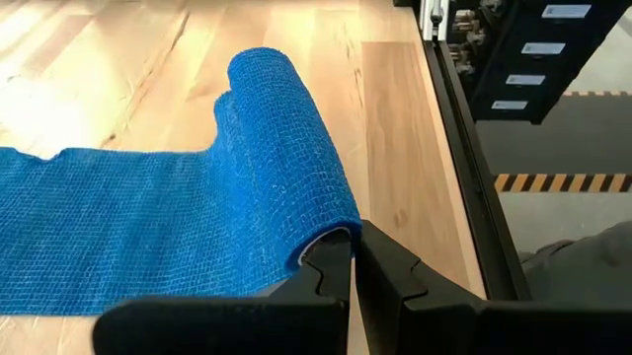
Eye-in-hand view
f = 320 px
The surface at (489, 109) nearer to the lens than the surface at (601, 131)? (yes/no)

yes

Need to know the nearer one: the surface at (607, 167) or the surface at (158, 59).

That would be the surface at (158, 59).

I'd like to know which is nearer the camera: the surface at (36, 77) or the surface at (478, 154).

That's the surface at (478, 154).

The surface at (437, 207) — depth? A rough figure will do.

I'd say 184 millimeters.

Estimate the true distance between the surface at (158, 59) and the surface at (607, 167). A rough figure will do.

1491 millimeters

